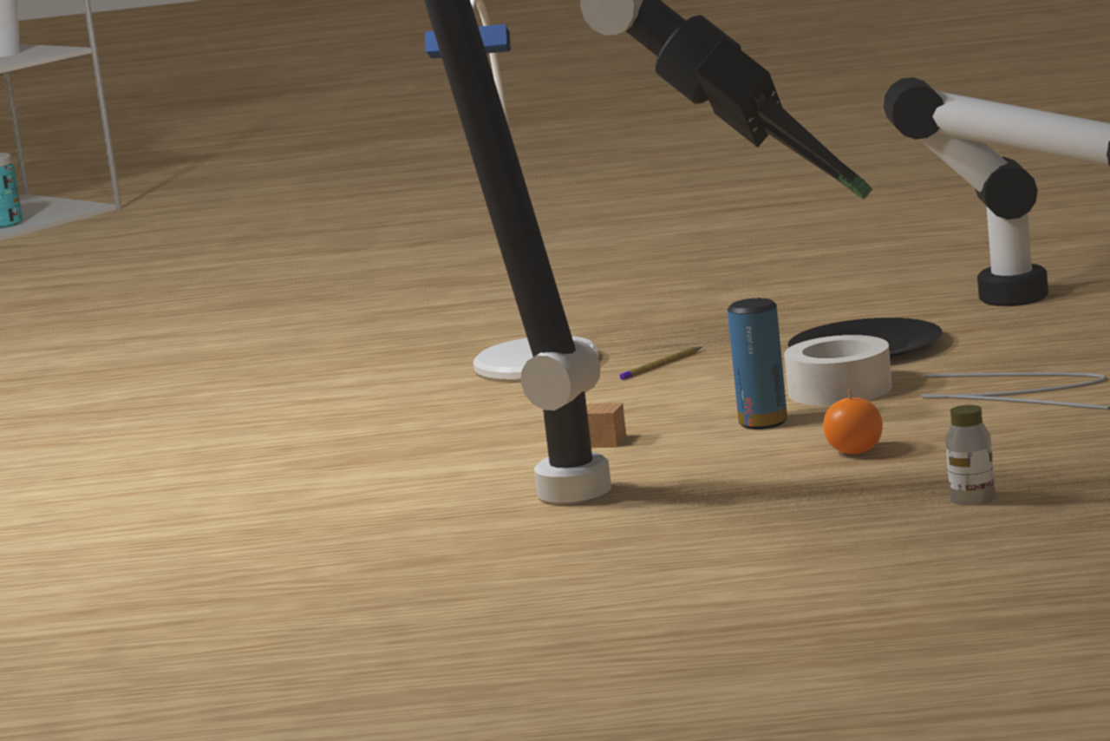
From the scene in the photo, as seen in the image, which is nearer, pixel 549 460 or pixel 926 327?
pixel 549 460

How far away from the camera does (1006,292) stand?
3.426 meters

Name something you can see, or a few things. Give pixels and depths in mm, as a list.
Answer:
- pen [659,363]: 3341 mm
- gear [857,186]: 2629 mm

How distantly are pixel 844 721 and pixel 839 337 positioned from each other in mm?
1012

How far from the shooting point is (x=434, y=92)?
18.179 feet

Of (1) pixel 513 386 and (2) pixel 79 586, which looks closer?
(2) pixel 79 586

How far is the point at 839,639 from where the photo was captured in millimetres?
2412

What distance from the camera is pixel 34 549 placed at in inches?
115.11

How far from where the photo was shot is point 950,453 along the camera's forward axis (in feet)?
8.915

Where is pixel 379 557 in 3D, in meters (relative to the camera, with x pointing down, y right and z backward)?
(0.182, -0.171, -2.770)

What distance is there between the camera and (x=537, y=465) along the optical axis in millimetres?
2891

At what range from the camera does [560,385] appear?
2.831 meters

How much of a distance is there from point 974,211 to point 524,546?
1.415 meters

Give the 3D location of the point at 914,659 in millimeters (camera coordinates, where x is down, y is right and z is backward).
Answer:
(239, 297, -2348)

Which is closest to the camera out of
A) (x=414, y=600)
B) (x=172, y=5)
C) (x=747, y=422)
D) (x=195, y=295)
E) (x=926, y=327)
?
(x=414, y=600)

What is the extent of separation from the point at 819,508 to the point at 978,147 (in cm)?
79.3

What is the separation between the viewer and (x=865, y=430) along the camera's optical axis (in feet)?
9.491

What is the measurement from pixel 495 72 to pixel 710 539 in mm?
794
